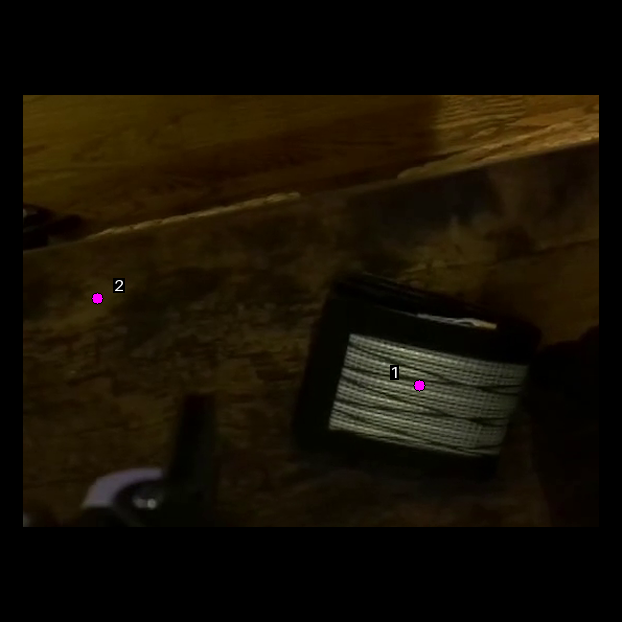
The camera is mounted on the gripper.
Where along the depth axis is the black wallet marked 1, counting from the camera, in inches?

15.9 in

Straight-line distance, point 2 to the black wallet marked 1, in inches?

7.0 in

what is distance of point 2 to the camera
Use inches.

16.2 in

